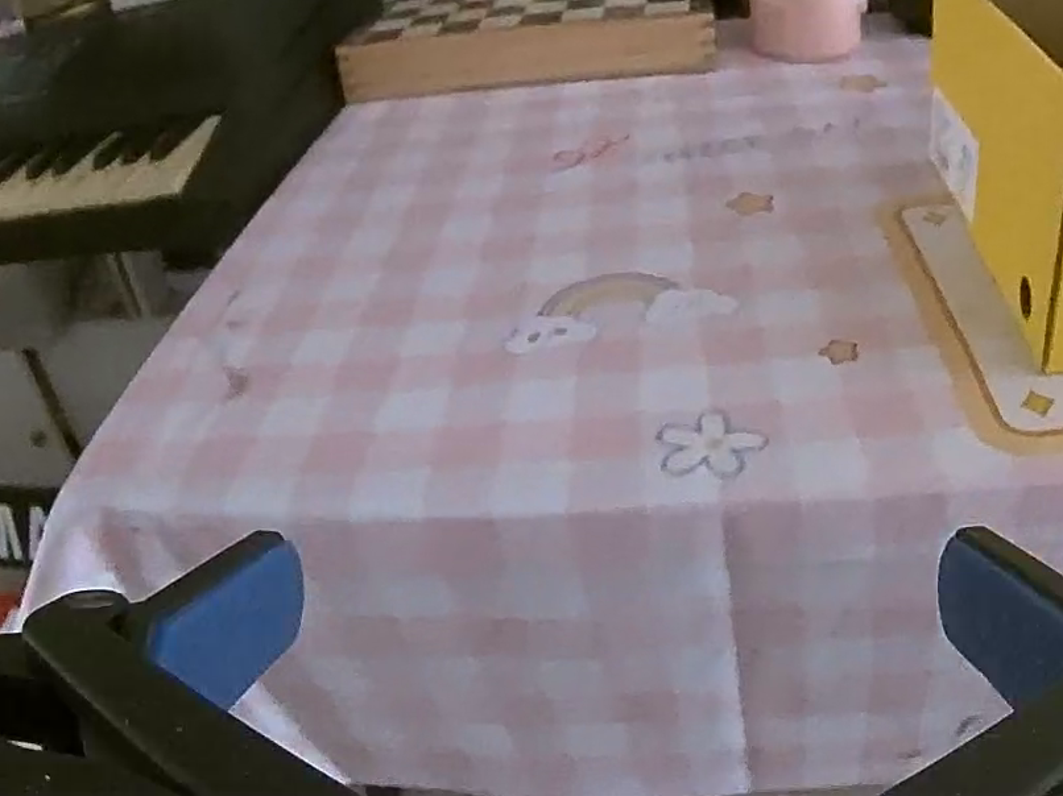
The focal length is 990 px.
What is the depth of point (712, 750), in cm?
41.0
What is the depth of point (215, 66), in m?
0.745
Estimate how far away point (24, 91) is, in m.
0.781
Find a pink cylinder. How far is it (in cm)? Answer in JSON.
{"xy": [806, 7], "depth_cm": 69.8}
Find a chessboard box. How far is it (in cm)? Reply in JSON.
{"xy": [631, 24], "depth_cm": 69.8}
